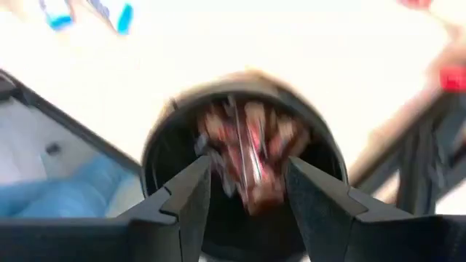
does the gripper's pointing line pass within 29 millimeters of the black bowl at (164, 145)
no
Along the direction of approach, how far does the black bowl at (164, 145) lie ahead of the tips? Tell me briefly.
65 millimeters more.
